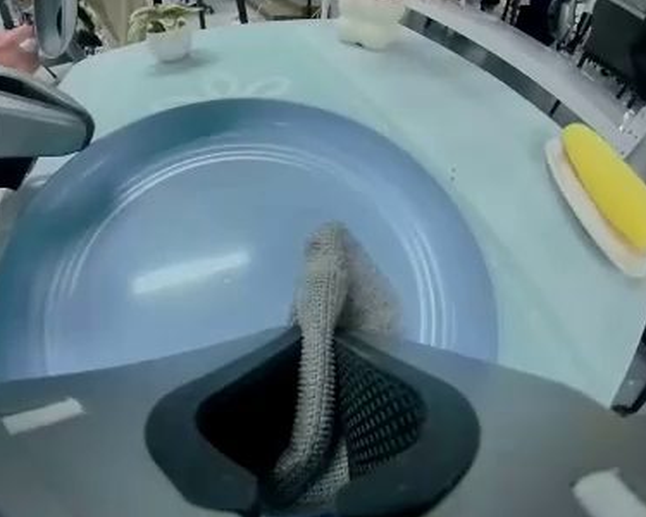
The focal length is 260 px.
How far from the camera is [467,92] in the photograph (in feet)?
0.874

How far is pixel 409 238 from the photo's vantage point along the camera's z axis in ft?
0.483

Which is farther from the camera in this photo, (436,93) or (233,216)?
(436,93)

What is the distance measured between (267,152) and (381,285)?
11.7cm

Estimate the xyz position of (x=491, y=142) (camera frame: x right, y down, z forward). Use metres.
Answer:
(0.175, -0.110, 0.219)

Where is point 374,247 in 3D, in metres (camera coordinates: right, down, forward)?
(0.029, -0.006, 0.147)

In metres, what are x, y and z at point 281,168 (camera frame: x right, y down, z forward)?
(-0.028, -0.060, 0.166)

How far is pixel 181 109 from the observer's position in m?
0.146

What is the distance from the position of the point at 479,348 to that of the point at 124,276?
18.7 cm

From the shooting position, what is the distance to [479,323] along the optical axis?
12.3 cm

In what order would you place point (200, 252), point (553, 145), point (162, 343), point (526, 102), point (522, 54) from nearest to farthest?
point (162, 343)
point (200, 252)
point (553, 145)
point (526, 102)
point (522, 54)

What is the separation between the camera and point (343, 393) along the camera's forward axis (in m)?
0.093

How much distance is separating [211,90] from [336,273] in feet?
0.786

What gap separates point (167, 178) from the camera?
154mm

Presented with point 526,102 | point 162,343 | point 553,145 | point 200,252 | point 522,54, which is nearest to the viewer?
point 162,343

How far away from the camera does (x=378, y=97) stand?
0.770 feet

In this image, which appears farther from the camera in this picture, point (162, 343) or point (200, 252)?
point (200, 252)

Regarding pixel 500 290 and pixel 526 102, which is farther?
pixel 526 102

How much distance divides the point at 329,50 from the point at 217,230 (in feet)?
1.035

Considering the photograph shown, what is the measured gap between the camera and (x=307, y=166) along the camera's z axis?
0.547 feet

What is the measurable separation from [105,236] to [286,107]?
146 millimetres

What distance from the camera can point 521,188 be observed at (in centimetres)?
19.2

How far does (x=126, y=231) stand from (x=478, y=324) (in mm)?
203
